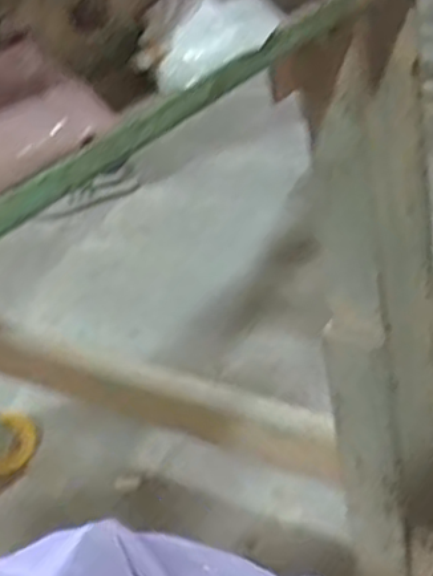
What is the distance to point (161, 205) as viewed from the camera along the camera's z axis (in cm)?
164.0

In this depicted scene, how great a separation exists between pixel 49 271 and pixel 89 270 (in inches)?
3.44

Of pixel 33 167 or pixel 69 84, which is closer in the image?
pixel 33 167

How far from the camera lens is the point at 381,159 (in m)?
0.578

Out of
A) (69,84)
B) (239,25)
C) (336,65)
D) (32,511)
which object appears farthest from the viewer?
(32,511)

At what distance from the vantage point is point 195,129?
170.8 cm

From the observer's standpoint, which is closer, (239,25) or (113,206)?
(239,25)

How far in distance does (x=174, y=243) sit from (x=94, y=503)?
0.605 m

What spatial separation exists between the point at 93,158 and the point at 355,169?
0.261m

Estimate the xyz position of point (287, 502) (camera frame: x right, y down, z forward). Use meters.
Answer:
(0.085, 0.251, 1.005)

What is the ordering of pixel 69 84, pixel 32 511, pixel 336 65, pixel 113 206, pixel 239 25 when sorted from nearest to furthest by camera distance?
pixel 69 84 < pixel 239 25 < pixel 336 65 < pixel 32 511 < pixel 113 206

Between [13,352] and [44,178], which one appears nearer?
[44,178]

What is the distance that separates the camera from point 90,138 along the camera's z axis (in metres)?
0.300

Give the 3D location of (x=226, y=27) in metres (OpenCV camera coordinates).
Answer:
(0.004, -0.113, 0.358)

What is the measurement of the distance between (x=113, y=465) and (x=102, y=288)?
467 millimetres

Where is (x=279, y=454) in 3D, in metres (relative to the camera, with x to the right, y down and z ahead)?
(0.058, 0.152, 0.780)

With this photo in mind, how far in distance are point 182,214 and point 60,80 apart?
1.303 metres

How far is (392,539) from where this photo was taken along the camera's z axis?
2.217 feet

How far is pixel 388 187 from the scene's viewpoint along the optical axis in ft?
1.948

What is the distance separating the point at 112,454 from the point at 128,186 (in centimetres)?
70.5

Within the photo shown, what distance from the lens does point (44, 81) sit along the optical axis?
30.6 cm

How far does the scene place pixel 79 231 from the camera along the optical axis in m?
1.641

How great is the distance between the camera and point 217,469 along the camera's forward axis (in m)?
1.067
